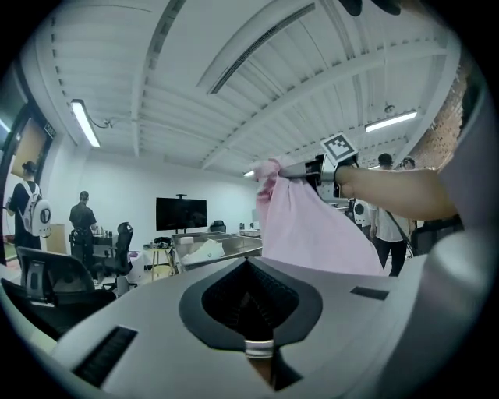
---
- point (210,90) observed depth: 3.3 feet
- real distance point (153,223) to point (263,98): 11.1 feet
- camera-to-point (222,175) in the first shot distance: 13.0 feet
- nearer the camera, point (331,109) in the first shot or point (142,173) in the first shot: point (331,109) in the first shot
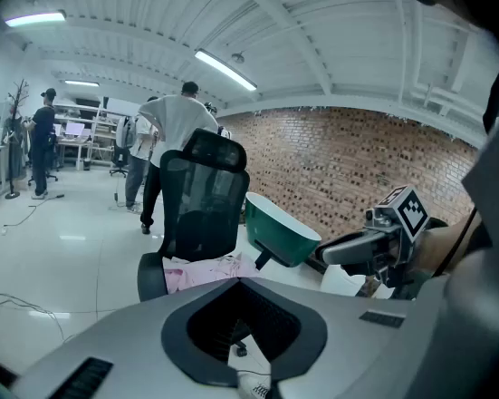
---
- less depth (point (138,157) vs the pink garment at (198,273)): the pink garment at (198,273)
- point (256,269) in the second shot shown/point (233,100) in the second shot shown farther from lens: point (233,100) in the second shot shown
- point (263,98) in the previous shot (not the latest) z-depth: 4.9 feet
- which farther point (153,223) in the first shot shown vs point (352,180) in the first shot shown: point (153,223) in the first shot shown
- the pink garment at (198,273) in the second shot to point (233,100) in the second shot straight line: 15.6 feet
